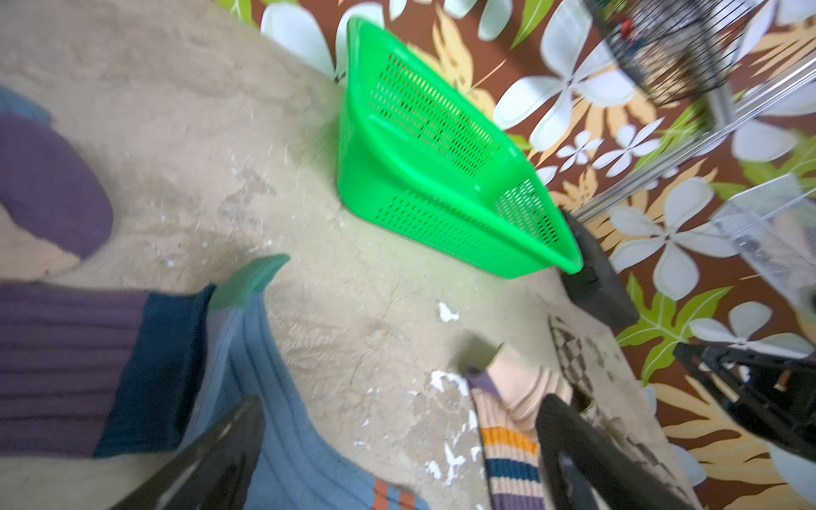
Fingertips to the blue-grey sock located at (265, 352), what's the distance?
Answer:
11.6cm
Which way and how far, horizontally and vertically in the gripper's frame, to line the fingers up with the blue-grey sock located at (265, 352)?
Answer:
left 8.5cm, down 4.3cm
